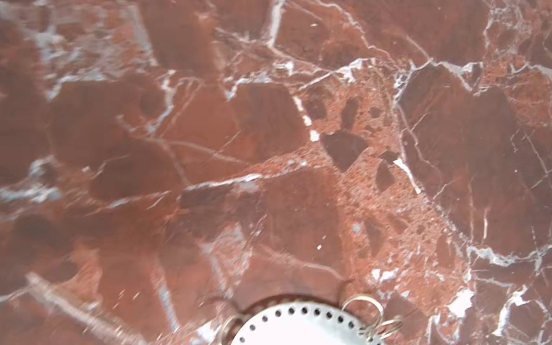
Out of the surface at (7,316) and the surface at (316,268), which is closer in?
The surface at (7,316).

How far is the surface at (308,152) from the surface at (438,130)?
98 mm.

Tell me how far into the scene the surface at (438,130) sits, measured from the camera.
229 mm.

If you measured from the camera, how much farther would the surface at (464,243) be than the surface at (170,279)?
75 mm.

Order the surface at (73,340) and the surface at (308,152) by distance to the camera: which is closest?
The surface at (73,340).

